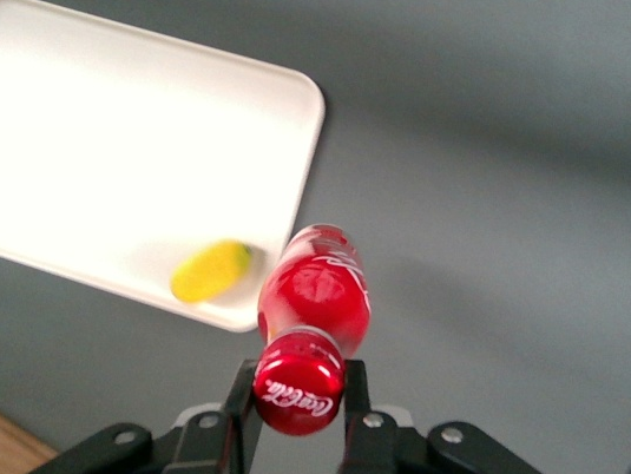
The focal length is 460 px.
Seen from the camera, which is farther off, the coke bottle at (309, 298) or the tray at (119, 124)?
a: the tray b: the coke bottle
a
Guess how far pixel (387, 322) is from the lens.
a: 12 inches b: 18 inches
b
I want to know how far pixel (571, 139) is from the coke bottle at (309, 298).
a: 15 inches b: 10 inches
a
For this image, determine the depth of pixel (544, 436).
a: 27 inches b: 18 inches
b
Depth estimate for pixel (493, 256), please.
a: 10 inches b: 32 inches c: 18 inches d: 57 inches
c
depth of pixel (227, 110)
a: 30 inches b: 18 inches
b
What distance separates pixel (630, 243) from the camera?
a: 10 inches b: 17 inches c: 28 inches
b
